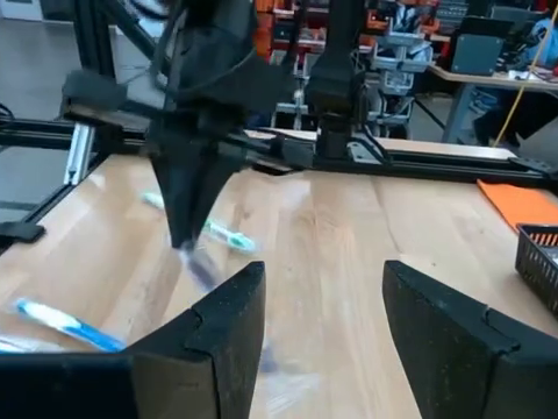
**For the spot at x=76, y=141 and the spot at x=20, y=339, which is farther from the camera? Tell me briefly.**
It's the spot at x=76, y=141.

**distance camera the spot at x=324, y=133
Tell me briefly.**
592 millimetres, roughly.

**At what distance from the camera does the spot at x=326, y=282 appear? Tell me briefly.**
380 millimetres, roughly.

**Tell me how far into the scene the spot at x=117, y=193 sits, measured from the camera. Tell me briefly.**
I'd estimate 501 millimetres.

